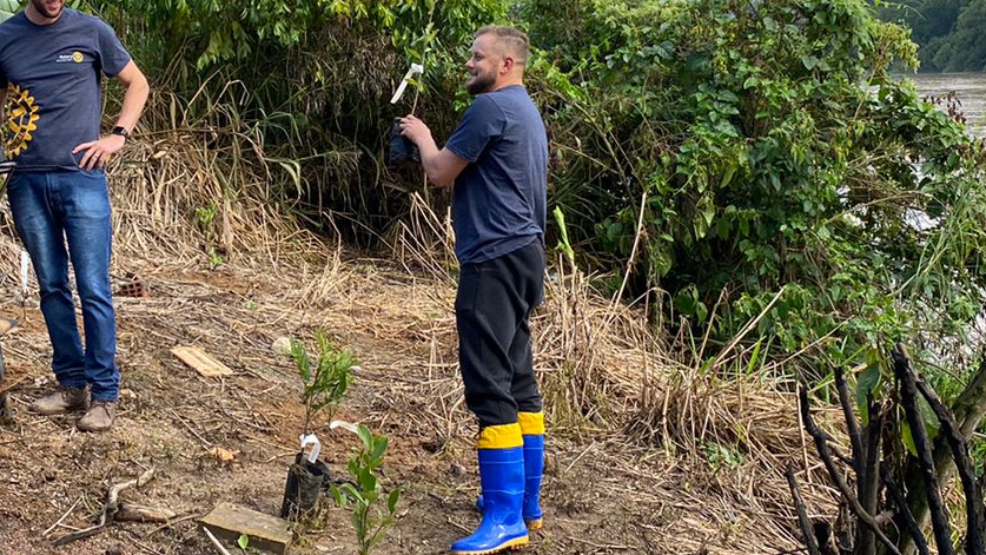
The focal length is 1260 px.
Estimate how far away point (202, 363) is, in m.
6.46
